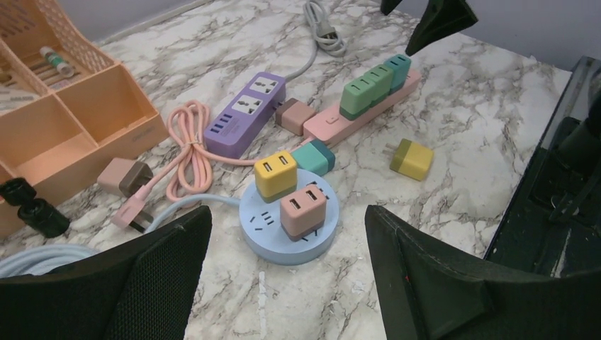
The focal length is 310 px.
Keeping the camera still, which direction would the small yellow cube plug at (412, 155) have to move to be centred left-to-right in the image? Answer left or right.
left
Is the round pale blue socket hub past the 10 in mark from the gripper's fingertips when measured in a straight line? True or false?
False.
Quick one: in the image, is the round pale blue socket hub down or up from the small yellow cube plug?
down
